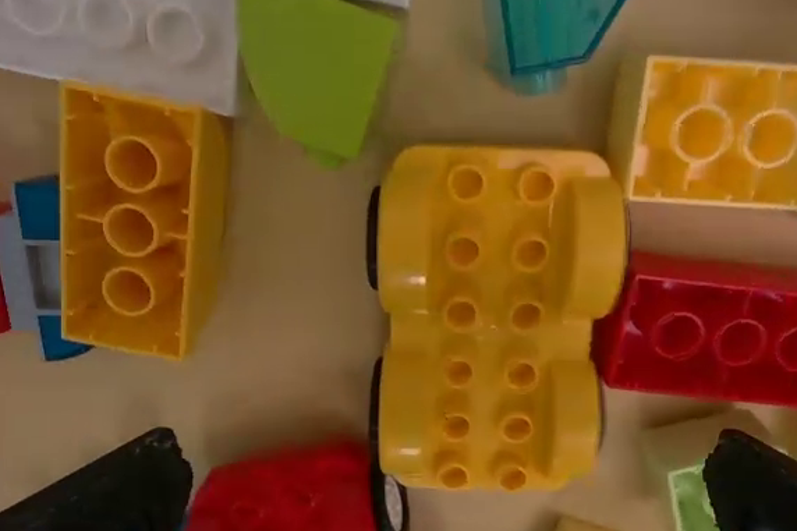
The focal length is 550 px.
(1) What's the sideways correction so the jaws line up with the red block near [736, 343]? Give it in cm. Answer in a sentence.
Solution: My estimate is 7.6 centimeters right.
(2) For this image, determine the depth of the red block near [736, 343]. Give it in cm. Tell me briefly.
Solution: Roughly 14.0 centimeters.
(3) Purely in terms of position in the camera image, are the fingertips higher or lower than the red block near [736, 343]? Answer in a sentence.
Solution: In the camera image, the fingertips appear lower than the red block near [736, 343].
